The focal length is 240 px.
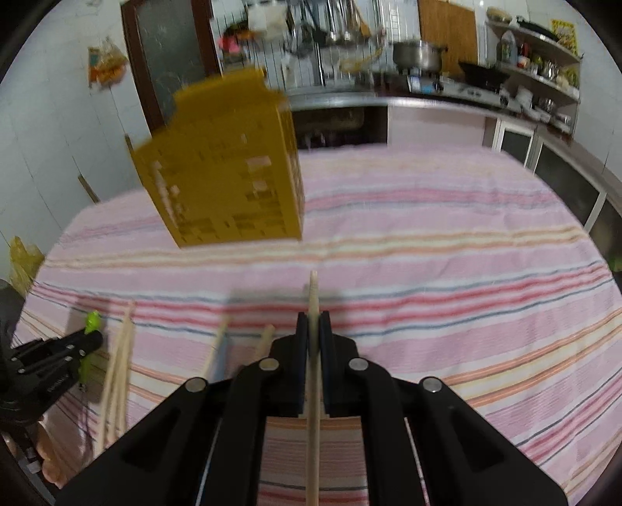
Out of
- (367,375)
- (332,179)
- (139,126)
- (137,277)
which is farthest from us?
(139,126)

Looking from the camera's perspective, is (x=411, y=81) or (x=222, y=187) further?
(x=411, y=81)

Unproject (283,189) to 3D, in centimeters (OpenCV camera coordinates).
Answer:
(-2.4, -5.6, 19.9)

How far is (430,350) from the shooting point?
0.457 feet

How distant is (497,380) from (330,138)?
1046 millimetres

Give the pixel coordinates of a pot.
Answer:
[420, 54]

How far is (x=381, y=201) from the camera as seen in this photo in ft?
0.84

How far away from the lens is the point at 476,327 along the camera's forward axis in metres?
0.14

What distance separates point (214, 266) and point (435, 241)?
213mm

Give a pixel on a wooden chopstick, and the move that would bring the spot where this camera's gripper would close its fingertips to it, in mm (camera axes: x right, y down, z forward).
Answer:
(313,350), offset (0, 7, -26)

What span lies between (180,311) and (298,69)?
137.3cm

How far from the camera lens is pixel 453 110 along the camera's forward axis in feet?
2.55

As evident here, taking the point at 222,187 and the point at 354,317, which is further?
the point at 222,187

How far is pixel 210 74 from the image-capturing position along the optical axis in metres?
1.04

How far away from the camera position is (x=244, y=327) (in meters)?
0.17

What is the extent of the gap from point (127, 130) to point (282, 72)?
1201 millimetres

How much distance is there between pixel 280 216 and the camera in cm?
21.9

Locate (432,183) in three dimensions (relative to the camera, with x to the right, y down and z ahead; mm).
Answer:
(153, -93, 269)

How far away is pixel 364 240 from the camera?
0.22 m
